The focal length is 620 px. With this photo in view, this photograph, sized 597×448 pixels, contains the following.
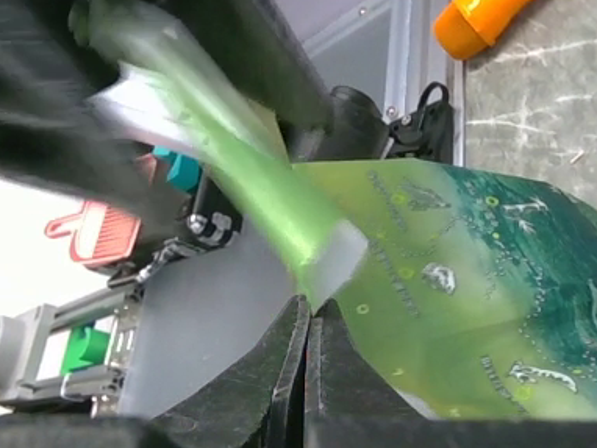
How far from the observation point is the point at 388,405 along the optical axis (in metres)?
0.081

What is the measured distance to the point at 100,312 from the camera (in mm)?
886

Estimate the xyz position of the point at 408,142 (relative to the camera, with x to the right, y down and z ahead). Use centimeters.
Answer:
(9.2, -6.7, 50.8)

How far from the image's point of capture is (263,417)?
0.253 ft

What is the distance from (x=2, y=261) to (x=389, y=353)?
138.8 cm

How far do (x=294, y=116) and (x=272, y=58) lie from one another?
1.7 centimetres

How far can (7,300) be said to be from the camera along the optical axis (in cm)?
124.6

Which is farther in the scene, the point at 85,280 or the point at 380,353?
the point at 85,280

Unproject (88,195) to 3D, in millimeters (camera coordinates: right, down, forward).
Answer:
(-57, -8, 172)

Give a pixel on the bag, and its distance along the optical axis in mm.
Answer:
[527, 302], 221 mm

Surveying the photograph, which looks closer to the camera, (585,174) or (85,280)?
(585,174)

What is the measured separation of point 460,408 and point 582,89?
12.24 inches

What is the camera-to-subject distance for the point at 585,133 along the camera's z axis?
401mm

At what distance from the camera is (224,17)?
17.0 centimetres

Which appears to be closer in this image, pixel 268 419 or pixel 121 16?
pixel 268 419

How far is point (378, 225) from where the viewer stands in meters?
0.223

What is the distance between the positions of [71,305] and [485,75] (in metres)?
0.728

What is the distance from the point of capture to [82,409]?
0.870 metres
